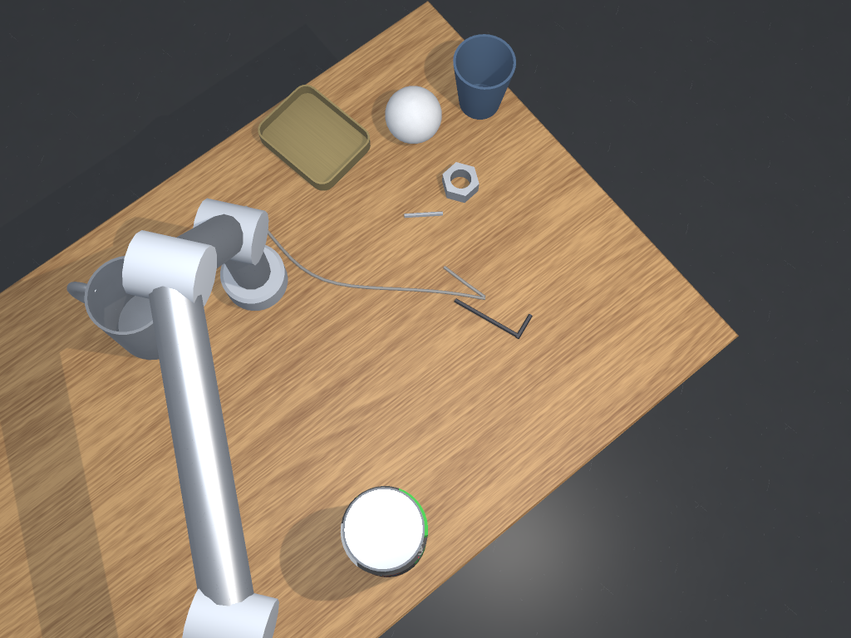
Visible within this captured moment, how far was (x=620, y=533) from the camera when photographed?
165.9 centimetres

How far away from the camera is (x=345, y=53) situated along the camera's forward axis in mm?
1936

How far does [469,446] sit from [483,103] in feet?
1.297

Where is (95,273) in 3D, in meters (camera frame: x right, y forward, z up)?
(-0.338, 0.940, 0.046)

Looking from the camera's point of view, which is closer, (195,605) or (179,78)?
(195,605)

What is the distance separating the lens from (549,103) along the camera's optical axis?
6.256 feet

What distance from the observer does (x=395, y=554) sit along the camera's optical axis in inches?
32.48

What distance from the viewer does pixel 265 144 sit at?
109.0 centimetres

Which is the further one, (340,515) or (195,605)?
(340,515)

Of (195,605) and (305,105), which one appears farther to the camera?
(305,105)

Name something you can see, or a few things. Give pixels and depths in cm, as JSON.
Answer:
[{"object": "nut", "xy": [463, 173], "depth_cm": 107.9}, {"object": "jar", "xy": [384, 531], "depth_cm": 83.1}]

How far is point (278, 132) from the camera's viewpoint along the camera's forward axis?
1101mm

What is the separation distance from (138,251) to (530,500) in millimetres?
492

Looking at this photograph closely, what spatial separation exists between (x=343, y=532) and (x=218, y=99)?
1.302 m

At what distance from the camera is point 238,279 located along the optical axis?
98.5 centimetres

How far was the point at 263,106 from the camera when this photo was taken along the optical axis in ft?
6.228

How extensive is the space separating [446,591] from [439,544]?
704 millimetres

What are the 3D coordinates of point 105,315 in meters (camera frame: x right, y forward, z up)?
(-0.345, 0.988, 0.004)
